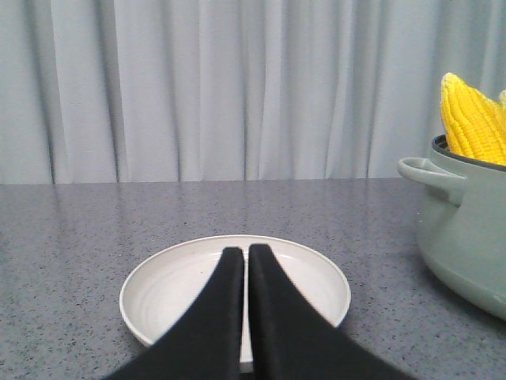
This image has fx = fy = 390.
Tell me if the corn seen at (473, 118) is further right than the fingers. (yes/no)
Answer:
yes
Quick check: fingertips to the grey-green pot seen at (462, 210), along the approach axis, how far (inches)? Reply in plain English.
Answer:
The approach-axis offset between the TCP and the grey-green pot seen at (462, 210) is 7.3 in.
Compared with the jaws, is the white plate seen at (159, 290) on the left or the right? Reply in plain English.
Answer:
Horizontally, the white plate seen at (159, 290) is offset from the gripper to the left.
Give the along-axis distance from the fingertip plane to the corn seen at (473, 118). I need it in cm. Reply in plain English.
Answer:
Counting only the direction the gripper points, the corn seen at (473, 118) is ahead of the jaw tips by 26.1 cm.
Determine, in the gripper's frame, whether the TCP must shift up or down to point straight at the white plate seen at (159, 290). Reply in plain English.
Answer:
In the gripper frame, pointing straight at the white plate seen at (159, 290) requires the gripper to move down.
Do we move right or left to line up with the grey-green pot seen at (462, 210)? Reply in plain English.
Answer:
From the hand's current position, the grey-green pot seen at (462, 210) is to the right.
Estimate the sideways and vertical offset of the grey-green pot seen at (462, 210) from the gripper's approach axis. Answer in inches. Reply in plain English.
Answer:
Aligning the claw with the grey-green pot seen at (462, 210) in the end effector's frame takes 7.1 in right and 2.9 in down.
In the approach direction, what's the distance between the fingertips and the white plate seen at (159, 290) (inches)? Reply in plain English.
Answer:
The approach-axis offset between the TCP and the white plate seen at (159, 290) is 7.7 in.
